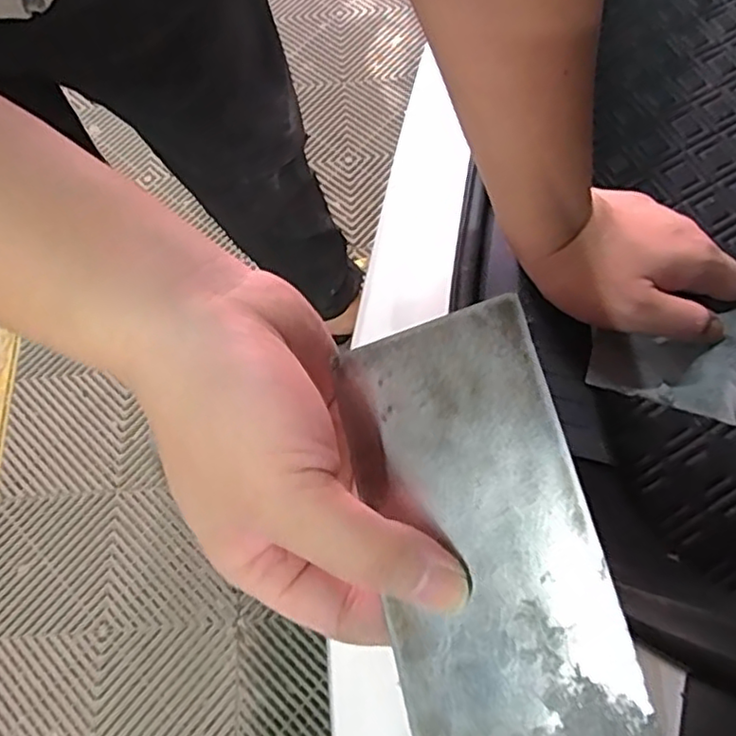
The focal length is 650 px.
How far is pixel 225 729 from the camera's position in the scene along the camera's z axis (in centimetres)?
96.9

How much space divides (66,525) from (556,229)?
98.6 centimetres

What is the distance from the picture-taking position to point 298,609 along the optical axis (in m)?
0.23

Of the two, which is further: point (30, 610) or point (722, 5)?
point (30, 610)

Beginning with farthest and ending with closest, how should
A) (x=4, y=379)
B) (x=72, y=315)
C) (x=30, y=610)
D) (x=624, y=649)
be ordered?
1. (x=4, y=379)
2. (x=30, y=610)
3. (x=72, y=315)
4. (x=624, y=649)

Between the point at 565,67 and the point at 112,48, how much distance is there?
0.40 meters

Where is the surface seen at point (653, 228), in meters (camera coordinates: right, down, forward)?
(0.156, -0.077, 0.349)

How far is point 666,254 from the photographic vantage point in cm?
34.0

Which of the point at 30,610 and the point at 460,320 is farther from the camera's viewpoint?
the point at 30,610

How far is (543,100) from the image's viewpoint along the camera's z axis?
286 mm

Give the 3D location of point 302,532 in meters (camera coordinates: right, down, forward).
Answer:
(-0.019, 0.046, 0.195)

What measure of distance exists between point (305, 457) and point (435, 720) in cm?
9.4

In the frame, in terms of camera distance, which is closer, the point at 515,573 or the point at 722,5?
the point at 515,573

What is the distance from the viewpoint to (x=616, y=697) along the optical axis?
19.5 centimetres

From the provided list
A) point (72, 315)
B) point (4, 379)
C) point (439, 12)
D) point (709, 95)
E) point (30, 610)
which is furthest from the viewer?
point (4, 379)

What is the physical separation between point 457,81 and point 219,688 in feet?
3.07

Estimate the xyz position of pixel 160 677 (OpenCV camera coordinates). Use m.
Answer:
(-0.296, 0.435, 0.997)

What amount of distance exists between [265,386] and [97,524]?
981 mm

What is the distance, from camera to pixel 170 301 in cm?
21.0

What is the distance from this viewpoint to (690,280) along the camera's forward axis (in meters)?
0.35

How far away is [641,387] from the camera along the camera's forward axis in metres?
0.36

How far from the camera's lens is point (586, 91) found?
0.944 ft

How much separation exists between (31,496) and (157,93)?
2.571 ft
